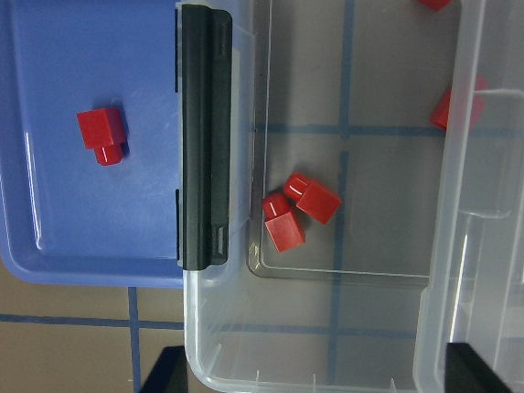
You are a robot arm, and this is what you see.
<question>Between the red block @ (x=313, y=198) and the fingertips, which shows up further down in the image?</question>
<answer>the fingertips</answer>
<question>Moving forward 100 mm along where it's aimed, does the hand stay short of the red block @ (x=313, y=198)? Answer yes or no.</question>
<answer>yes</answer>
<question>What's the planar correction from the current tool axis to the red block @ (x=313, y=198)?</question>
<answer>18 mm to the right and 29 mm up</answer>
